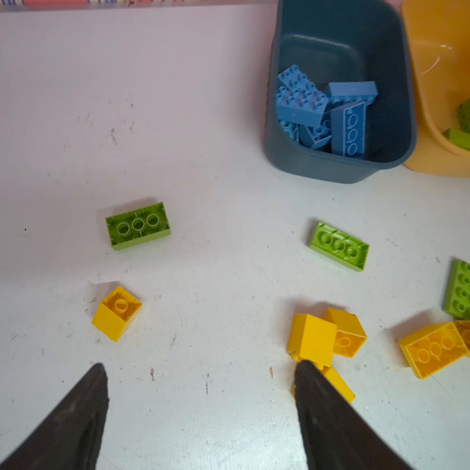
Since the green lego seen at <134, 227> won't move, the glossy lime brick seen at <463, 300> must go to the left in the image to meet it.
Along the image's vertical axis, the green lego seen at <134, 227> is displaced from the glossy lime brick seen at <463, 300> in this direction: up.
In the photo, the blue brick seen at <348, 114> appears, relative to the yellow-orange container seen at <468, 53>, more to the left.
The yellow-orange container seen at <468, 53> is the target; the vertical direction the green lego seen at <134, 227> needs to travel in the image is up.
